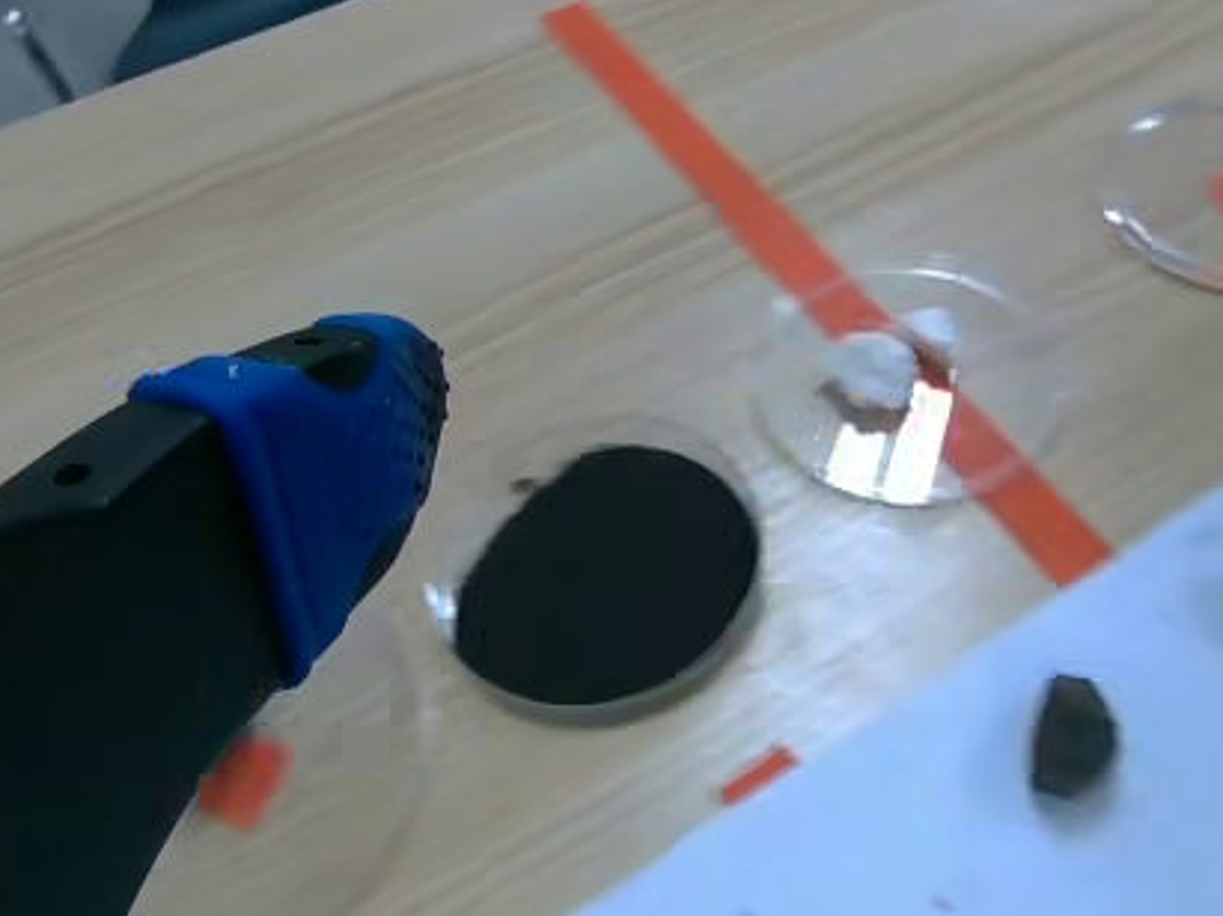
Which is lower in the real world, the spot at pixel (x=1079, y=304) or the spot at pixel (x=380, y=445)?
It's the spot at pixel (x=1079, y=304).
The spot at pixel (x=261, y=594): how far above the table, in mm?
Its height is 197 mm.
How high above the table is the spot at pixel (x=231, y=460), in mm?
Its height is 208 mm.
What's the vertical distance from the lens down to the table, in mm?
It's 279 mm up.
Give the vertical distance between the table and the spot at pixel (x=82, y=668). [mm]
Its height is 212 mm.
